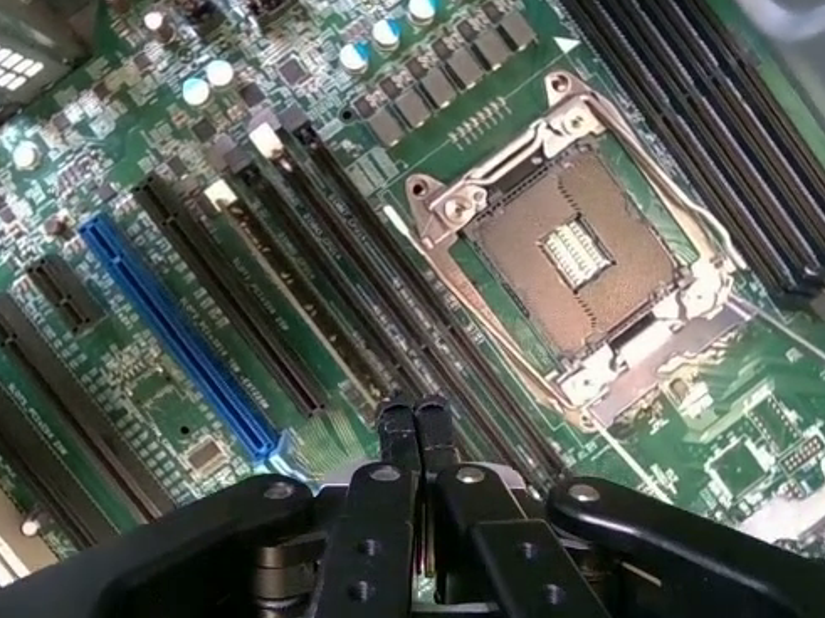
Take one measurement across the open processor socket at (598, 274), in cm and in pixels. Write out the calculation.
Physical span: about 8.5 cm
Edge pixels: (498, 152), (670, 363)
Apparent span = sqrt((670 - 498)^2 + (363 - 152)^2) = 272 px
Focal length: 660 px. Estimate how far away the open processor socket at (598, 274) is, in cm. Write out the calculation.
Distance from the camera = focal length * physical span / apparent span = 660 * 8.5 / 272 = 20.6 cm
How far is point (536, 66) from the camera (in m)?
0.211
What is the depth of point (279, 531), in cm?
9.7
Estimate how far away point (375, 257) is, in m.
0.210
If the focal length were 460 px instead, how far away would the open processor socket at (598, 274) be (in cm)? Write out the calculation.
Distance from the camera = focal length * physical span / apparent span = 460 * 8.5 / 272 = 14.4 cm
